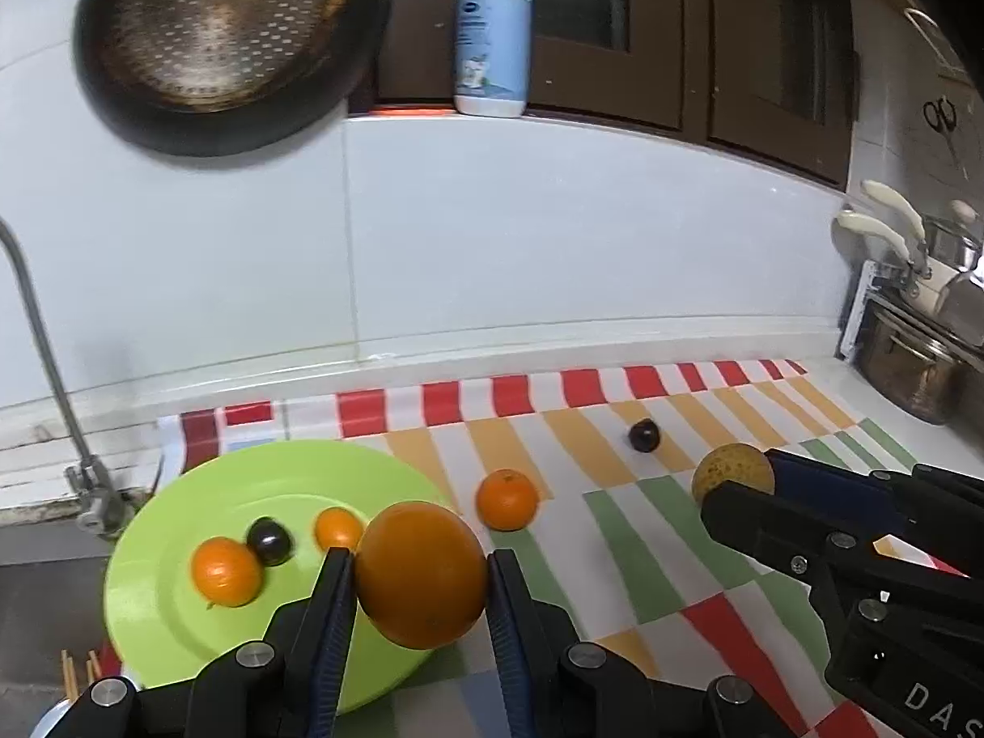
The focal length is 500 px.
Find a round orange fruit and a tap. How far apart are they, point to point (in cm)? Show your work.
Round orange fruit: pixel (418, 567), depth: about 10.3 cm
Tap: pixel (103, 513), depth: about 30.6 cm
Gap in the image plane: about 23.1 cm
Depth gap = 30.6 - 10.3 = 20.3 cm
Straight-line distance = sqrt(gap in the image plane^2 + depth gap^2) = sqrt(23.1^2 + 20.3^2) = 30.8 cm
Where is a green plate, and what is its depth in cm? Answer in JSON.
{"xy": [163, 626], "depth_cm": 23.7}
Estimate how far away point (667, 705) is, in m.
0.066
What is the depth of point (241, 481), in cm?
33.9
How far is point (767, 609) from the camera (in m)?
0.245
